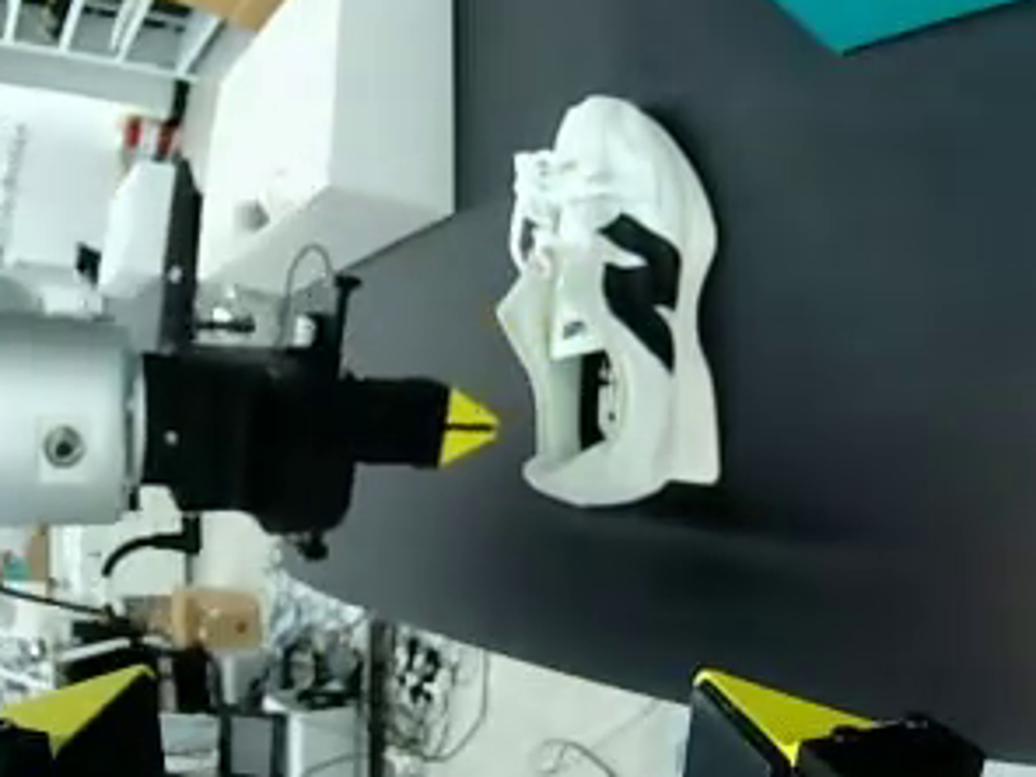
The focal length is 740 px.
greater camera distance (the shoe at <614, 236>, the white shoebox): white shoebox
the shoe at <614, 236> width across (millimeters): 125
